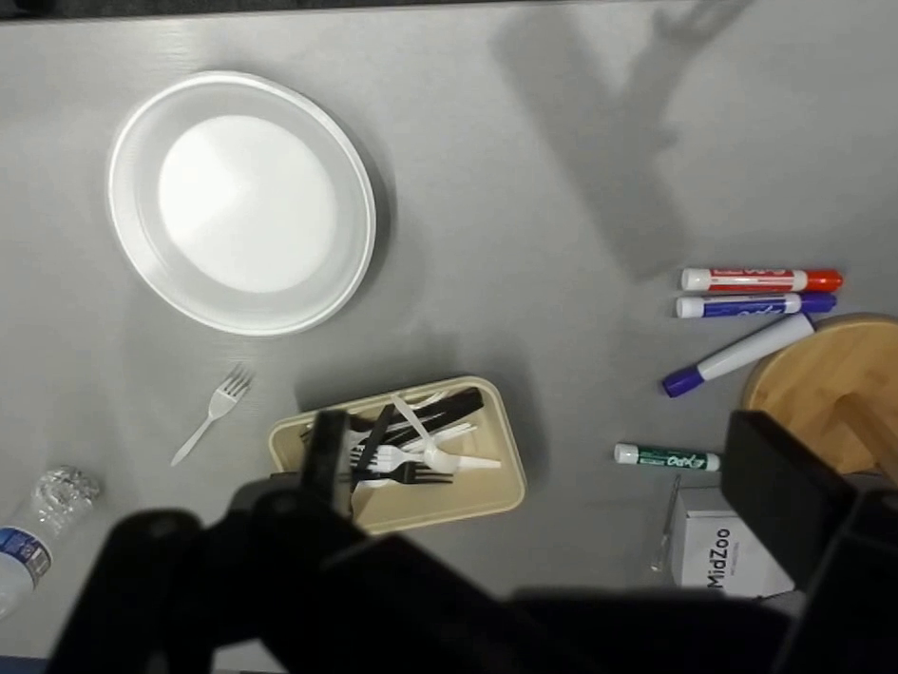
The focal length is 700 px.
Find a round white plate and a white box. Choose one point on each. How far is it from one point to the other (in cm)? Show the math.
Round white plate: pixel (240, 193), depth ≈ 58.2 cm
White box: pixel (722, 562), depth ≈ 68.3 cm
Gap across the image ≈ 56.3 cm
Depth gap = 68.3 - 58.2 = 10.1 cm
Distance = √(gap across the image² + depth gap²) = √(56.3² + 10.1²) = 57.2 cm
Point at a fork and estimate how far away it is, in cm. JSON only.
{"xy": [228, 393], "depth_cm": 68.1}
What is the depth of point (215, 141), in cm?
56.3
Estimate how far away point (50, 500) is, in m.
0.747
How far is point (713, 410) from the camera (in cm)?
64.9
